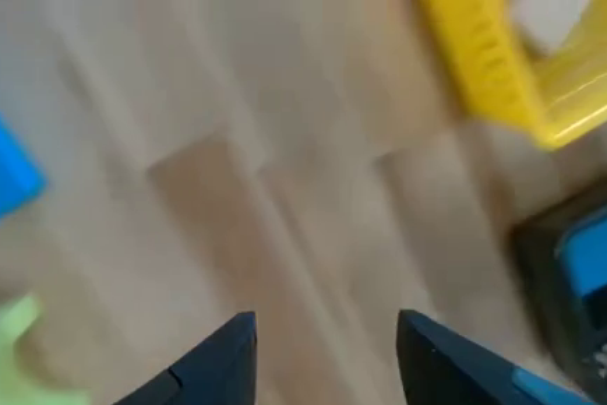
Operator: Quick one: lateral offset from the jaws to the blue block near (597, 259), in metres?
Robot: The sideways correction needed to align the end effector with the blue block near (597, 259) is 0.160 metres to the right.
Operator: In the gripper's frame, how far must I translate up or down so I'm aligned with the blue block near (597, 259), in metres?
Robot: For the arm to point straight at the blue block near (597, 259), its up/down shift in the tool frame is 0.034 metres down.
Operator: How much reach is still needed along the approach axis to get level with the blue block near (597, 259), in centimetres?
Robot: The remaining forward travel before the fingers are even with the blue block near (597, 259) is 13.4 centimetres.
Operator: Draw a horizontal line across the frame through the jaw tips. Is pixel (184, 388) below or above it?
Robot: In the frame, pixel (184, 388) is below the jaw tips.
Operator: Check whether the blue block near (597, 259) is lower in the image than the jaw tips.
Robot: No.
